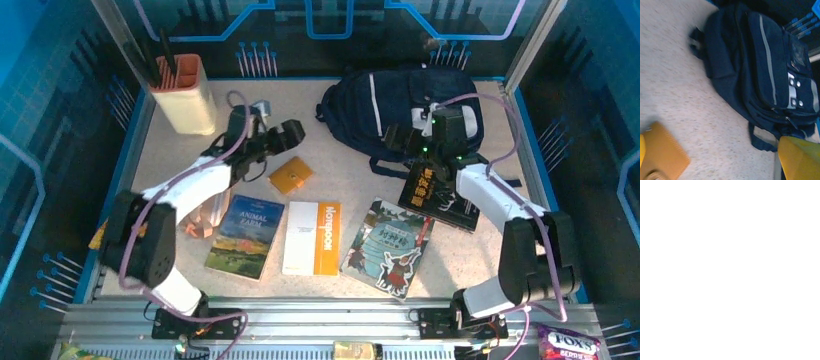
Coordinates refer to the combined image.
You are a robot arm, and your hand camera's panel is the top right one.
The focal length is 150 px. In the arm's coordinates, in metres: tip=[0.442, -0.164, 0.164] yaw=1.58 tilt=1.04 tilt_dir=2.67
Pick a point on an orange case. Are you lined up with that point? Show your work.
Orange case: at (664, 153)
Going straight down, the gripper lands at: (650, 146)
Offset right in the image ~ 0.020 m
Offset up in the image ~ -0.009 m
Image right, in the arm's axes = (cos(yaw), sin(yaw)) = (cos(1.58), sin(1.58)) = (-0.009, 1.000)
Image up, in the arm's axes = (-sin(yaw), cos(yaw)) = (-1.000, -0.009)
Move = offset right * image right + offset up * image up = 0.020 * (-0.009, 1.000) + (-0.009) * (-1.000, -0.009) = (0.009, 0.020) m
Target = tip + move = (0.442, -0.164) + (0.009, 0.020) = (0.451, -0.144) m
Distance to move = sqrt(0.009**2 + 0.020**2) = 0.022 m
Lined up (within 0.02 m)? 0.022 >= 0.02, so no
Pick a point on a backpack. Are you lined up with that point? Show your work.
Backpack: at (762, 63)
Going straight down, the gripper lands at: (650, 146)
Offset right in the image ~ 0.195 m
Offset up in the image ~ 0.172 m
Image right, in the arm's axes = (cos(yaw), sin(yaw)) = (cos(1.58), sin(1.58)) = (-0.009, 1.000)
Image up, in the arm's axes = (-sin(yaw), cos(yaw)) = (-1.000, -0.009)
Move = offset right * image right + offset up * image up = 0.195 * (-0.009, 1.000) + 0.172 * (-1.000, -0.009) = (-0.174, 0.193) m
Target = tip + move = (0.442, -0.164) + (-0.174, 0.193) = (0.268, 0.029) m
Distance to move = sqrt((-0.174)**2 + 0.193**2) = 0.260 m
Lined up (within 0.02 m)? 0.260 >= 0.02, so no
